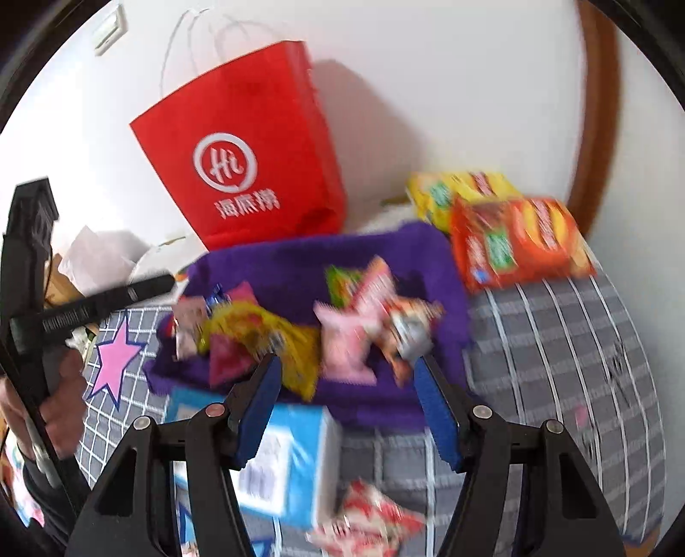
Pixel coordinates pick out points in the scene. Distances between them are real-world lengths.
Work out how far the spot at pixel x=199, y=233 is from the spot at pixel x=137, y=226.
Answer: 29.3 centimetres
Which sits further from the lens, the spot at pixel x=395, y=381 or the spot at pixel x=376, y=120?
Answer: The spot at pixel x=376, y=120
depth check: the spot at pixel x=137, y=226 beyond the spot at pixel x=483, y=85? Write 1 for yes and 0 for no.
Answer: 1
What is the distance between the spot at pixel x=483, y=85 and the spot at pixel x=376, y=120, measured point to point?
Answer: 17.9 centimetres
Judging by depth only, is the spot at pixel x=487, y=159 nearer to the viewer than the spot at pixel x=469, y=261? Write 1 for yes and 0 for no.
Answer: 0
